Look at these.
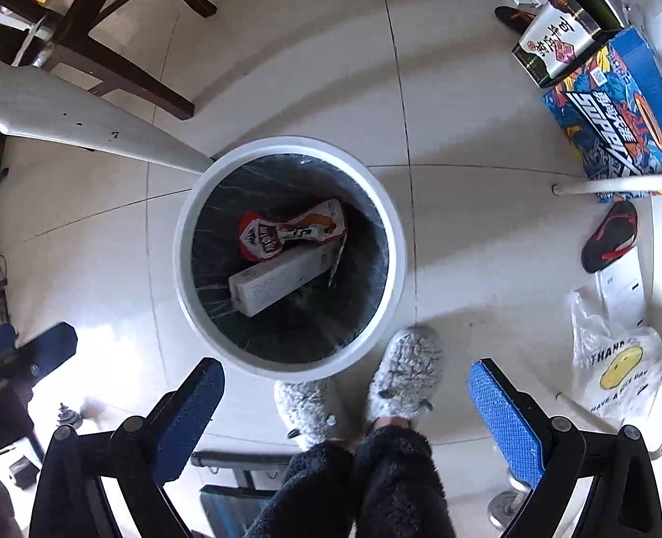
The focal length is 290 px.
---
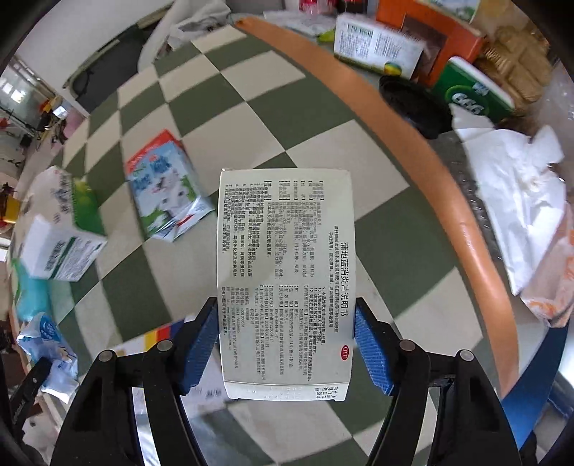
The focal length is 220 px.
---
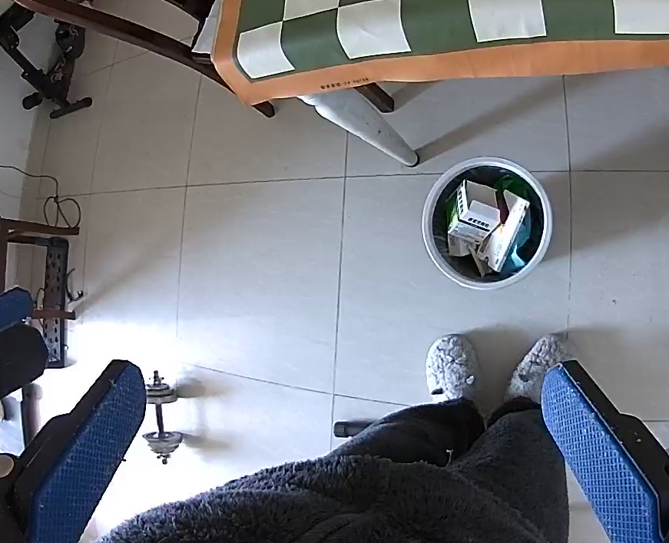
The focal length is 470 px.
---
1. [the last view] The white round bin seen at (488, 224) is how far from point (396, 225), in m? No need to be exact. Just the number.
0.38
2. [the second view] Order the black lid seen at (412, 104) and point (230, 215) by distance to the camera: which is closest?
point (230, 215)
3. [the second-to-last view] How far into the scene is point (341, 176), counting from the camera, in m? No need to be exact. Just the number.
0.12
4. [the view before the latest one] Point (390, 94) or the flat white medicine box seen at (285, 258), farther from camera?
point (390, 94)
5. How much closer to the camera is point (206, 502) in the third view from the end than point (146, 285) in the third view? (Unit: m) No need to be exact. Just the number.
1.09
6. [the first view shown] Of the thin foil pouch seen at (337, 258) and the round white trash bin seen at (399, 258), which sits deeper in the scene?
thin foil pouch
